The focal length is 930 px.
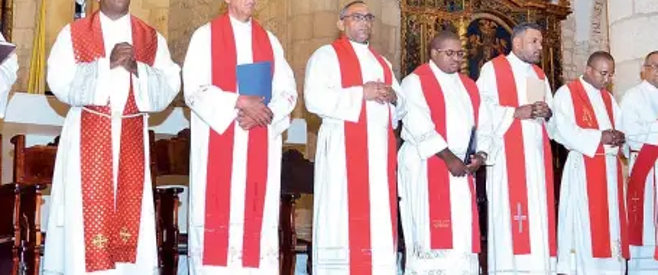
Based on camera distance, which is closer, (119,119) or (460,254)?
(119,119)

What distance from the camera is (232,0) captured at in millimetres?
4946

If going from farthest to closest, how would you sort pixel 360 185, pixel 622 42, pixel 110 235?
pixel 622 42 → pixel 360 185 → pixel 110 235

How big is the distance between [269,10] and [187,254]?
647cm

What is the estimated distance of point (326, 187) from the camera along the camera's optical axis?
5096mm

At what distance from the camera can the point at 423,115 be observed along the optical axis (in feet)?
18.1

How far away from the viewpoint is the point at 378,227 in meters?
5.08

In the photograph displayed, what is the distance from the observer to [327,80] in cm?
519

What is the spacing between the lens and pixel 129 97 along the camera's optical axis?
4290 mm

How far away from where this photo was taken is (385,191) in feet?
16.9

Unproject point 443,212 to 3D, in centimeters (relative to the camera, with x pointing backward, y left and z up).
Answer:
(-548, -67, -44)

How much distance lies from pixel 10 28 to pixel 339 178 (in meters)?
7.42

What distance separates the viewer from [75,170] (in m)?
4.19

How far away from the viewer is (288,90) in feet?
16.1

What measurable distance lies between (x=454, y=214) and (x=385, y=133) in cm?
69

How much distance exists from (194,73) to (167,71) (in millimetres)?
381

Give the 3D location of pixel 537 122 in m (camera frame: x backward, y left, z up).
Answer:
(-6.12, -1.35, 0.10)

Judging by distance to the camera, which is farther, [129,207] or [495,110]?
[495,110]

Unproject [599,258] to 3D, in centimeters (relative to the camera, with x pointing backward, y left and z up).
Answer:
(-622, -178, -79)

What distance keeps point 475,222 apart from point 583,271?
3.51 ft

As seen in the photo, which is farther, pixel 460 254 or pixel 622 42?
pixel 622 42

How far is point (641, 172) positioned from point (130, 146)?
3924 millimetres

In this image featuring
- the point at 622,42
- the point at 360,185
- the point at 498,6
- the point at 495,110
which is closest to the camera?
the point at 360,185
